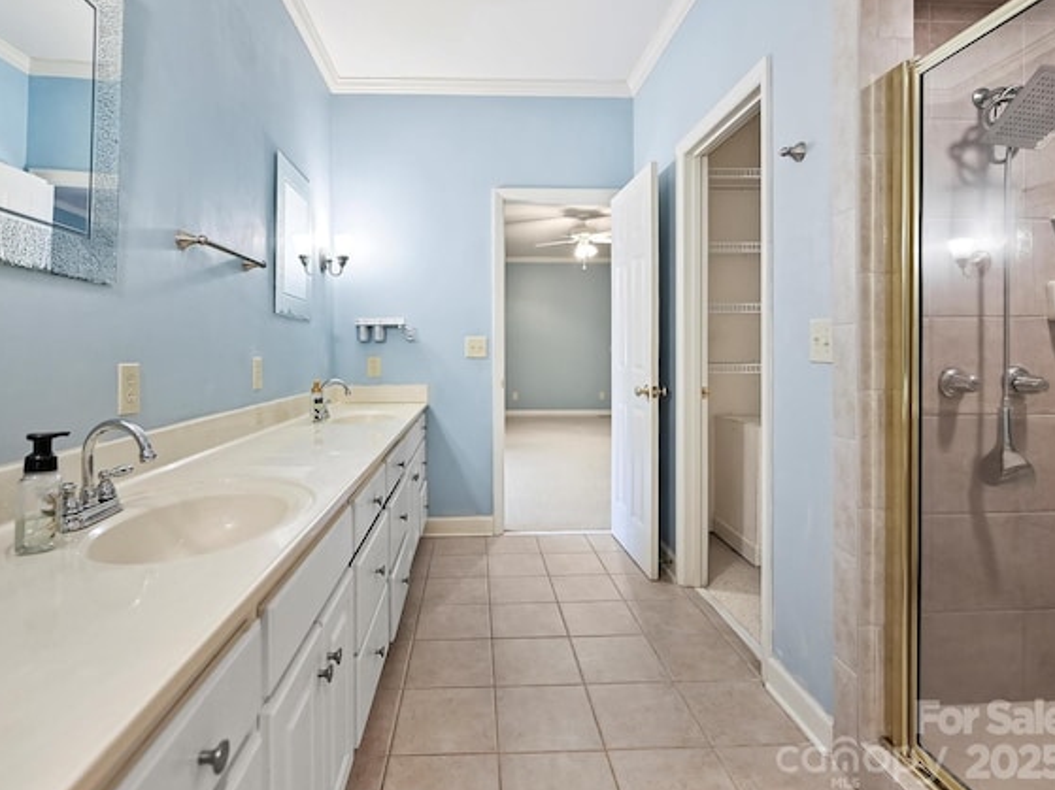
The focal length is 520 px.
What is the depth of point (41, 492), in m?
0.840
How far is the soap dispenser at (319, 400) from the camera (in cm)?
240.0
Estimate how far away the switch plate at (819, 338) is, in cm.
152.2
